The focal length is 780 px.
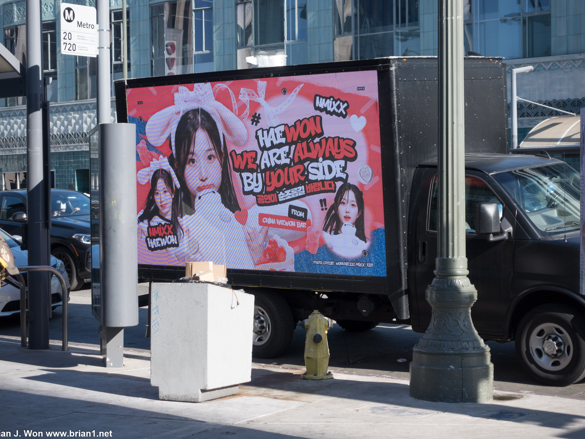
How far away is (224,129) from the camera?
916 cm

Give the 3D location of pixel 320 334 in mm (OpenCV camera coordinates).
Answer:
(285, 1154, 7848)

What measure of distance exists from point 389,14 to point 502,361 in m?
20.3

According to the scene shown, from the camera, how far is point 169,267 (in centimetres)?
962

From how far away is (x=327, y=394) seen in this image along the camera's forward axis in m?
7.12

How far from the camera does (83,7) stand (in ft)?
29.1

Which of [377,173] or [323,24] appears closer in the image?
[377,173]

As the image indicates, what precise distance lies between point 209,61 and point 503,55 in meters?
12.5

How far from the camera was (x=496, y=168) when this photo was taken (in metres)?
8.03

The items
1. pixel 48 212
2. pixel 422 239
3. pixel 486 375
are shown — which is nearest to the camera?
pixel 486 375

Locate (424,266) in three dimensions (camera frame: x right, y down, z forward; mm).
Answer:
(1370, 483, 8098)

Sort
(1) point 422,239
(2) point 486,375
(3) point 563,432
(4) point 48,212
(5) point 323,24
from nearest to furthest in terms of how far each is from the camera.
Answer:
(3) point 563,432 → (2) point 486,375 → (1) point 422,239 → (4) point 48,212 → (5) point 323,24

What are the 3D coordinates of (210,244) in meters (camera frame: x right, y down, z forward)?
(-0.98, 0.29, 9.31)

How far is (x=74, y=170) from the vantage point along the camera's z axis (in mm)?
34078

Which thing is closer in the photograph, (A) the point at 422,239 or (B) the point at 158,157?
(A) the point at 422,239

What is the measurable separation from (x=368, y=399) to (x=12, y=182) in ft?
107

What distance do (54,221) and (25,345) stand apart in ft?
19.1

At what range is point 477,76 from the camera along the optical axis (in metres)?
8.90

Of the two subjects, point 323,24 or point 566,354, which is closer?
point 566,354

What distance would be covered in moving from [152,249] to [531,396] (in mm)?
4944

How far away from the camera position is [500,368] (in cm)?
854

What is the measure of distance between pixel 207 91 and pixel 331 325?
315cm

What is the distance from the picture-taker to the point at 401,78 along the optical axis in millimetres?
8141
